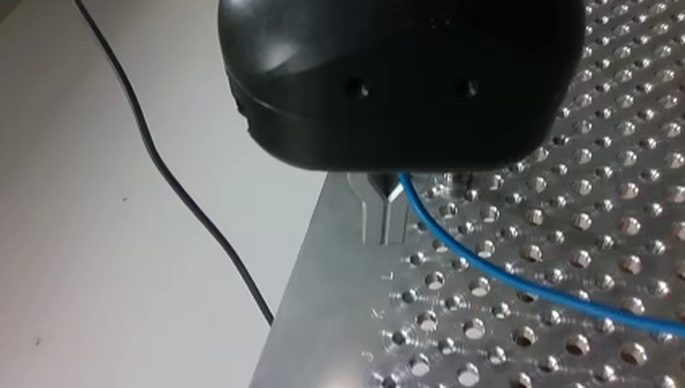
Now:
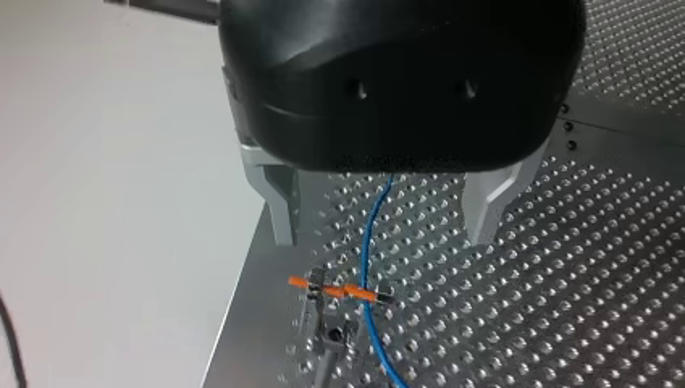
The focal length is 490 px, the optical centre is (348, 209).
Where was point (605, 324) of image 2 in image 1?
out of view
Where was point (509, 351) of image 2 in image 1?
out of view
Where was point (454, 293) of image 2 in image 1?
[644, 40]
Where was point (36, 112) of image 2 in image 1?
out of view
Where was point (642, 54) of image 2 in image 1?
out of view
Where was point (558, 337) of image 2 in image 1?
out of view
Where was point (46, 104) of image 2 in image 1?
out of view
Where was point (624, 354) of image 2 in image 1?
out of view
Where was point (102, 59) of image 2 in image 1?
out of view
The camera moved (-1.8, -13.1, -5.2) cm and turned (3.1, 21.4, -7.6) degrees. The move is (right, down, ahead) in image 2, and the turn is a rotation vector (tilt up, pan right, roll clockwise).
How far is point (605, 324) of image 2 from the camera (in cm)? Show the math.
In image 1: out of view, so can't triangulate
Estimated depth ≈ 38.9 cm
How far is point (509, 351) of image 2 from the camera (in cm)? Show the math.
In image 1: out of view, so can't triangulate
Estimated depth ≈ 36.1 cm
